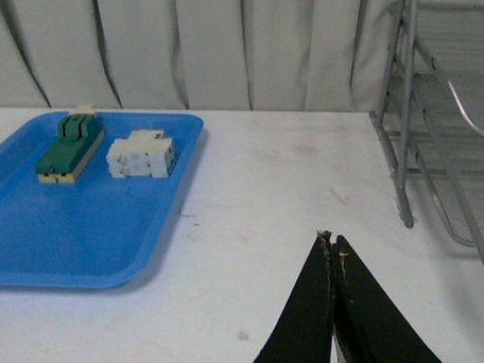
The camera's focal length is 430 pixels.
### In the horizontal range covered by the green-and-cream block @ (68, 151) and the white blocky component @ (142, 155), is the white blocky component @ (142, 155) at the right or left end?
right

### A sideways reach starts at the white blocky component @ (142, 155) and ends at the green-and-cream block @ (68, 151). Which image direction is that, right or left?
left

